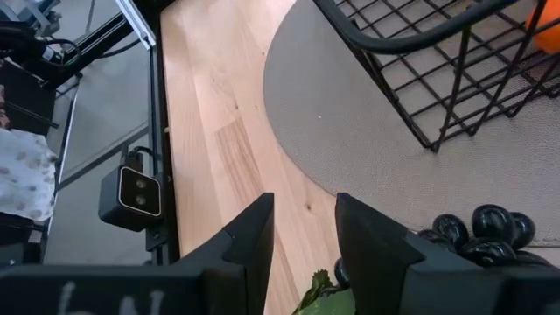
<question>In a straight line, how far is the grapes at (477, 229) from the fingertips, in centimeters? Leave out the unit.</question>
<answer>9</answer>
